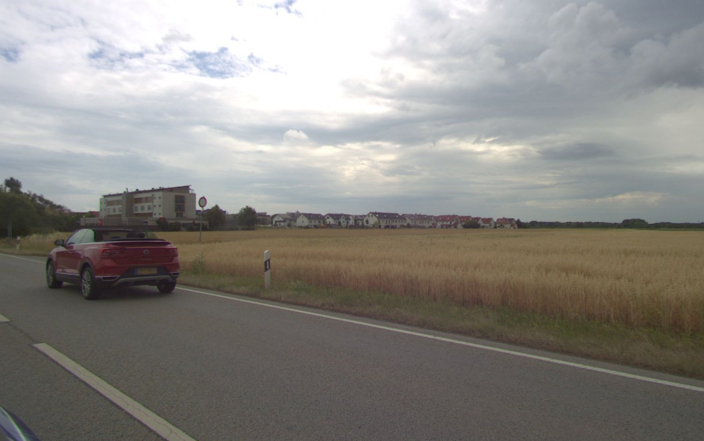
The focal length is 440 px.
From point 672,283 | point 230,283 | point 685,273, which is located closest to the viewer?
point 672,283

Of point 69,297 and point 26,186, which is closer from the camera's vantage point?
point 69,297

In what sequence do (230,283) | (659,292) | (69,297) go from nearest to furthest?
1. (659,292)
2. (69,297)
3. (230,283)

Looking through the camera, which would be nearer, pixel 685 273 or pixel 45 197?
pixel 685 273

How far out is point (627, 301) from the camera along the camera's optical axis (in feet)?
21.1

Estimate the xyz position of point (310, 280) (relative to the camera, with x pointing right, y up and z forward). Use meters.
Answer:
(-1.08, -1.51, 11.40)

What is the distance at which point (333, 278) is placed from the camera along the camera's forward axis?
35.0ft

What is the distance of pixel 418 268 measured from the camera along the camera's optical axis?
10440 millimetres

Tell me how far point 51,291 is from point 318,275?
248 inches

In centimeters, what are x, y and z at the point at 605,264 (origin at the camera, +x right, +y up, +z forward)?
(509, -86, 859)

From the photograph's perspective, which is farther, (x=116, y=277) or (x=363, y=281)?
(x=363, y=281)

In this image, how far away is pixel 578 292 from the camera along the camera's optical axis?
6.80 m

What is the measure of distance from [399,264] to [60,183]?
118 feet

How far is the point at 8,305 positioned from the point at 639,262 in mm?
13029

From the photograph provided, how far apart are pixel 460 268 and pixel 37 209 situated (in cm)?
3784

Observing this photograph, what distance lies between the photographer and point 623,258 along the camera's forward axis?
9.79 m

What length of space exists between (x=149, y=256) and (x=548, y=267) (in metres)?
7.79

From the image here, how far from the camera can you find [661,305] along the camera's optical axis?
607 centimetres

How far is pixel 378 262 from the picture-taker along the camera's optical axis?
1168 centimetres

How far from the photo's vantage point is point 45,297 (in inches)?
380

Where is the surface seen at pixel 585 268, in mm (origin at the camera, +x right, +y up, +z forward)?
(4530, -908, 8345)

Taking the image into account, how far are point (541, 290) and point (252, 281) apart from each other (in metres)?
7.08

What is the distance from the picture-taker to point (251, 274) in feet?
42.5
